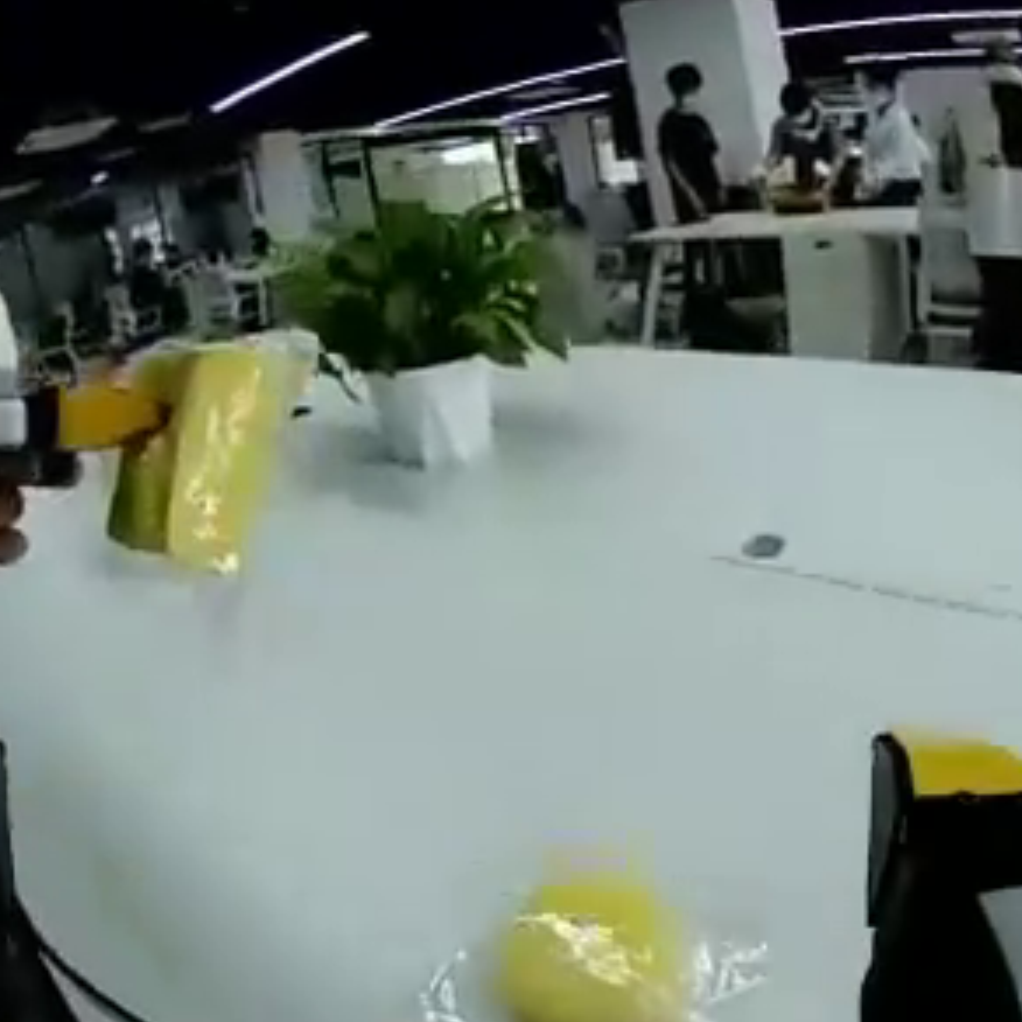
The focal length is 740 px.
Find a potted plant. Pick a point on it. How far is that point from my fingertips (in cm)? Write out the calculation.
Where the fingertips would meet: at (497, 727), depth ~ 12.8 cm
Potted plant: at (425, 295), depth ~ 83.5 cm
Forward = object depth - fingertip depth = 83.5 - 12.8 = 70.7 cm
Right of the fingertips ~ -2.3 cm
Down from the fingertips ~ -20.4 cm
Total distance = sqrt(forward**2 + right**2 + down**2) = sqrt(70.7**2 + (-2.3)**2 + (-20.4)**2) = 73.6 cm
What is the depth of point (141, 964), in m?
0.281
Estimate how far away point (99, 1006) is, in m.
0.251
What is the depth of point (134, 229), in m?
5.257
